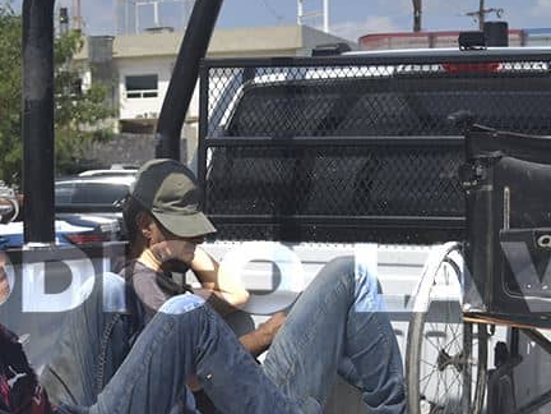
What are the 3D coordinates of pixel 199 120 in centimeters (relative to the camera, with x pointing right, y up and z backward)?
(-29, 33, -522)

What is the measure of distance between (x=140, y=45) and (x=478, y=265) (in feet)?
157

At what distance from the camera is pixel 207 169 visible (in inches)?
209

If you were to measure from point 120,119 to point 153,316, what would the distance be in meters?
43.5

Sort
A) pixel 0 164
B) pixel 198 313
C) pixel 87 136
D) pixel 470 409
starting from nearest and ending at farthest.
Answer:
1. pixel 198 313
2. pixel 470 409
3. pixel 0 164
4. pixel 87 136

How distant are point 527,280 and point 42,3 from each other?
1.72 meters

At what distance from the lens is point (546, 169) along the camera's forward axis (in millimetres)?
4084

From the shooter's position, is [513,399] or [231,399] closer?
[231,399]

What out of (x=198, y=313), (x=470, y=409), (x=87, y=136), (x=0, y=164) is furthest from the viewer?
(x=87, y=136)

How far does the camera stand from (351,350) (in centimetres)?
461

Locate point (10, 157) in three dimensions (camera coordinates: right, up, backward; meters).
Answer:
(-5.55, 1.03, -28.08)

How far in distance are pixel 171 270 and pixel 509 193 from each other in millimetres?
1093

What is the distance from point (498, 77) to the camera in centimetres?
493

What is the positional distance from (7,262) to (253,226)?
1758 millimetres

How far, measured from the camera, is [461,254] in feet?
14.9

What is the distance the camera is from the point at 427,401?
4581mm

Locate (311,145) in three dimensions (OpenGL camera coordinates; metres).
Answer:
(0.14, 0.23, -5.07)

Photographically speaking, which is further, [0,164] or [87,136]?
[87,136]

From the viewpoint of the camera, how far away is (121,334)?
4.21 meters

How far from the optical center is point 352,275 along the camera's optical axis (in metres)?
4.55

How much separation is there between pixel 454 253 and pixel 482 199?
0.33m

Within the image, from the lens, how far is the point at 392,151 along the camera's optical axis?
197 inches

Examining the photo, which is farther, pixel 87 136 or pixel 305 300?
pixel 87 136
